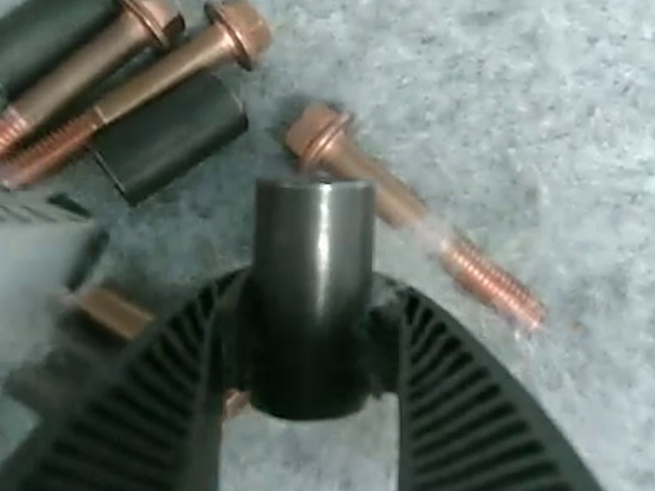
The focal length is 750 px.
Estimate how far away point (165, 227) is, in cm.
17.1
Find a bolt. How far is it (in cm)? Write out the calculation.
Location: (319, 138)
Edge pixels: (300, 117), (504, 316)
Span in pixels = sqrt((504 - 300)^2 + (316 - 117)^2) = 285 px
Real span: about 6.4 cm
Distance from the camera = focal length * real span / span in pixels = 750 * 6.4 / 285 = 16.8 cm
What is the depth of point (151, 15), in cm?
17.8
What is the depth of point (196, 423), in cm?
9.2
